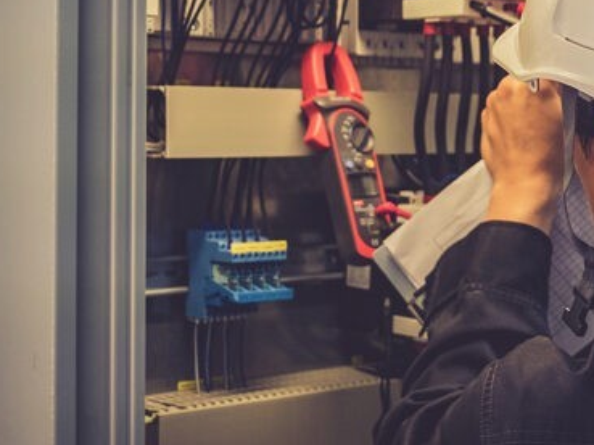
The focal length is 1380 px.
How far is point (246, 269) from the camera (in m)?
2.730
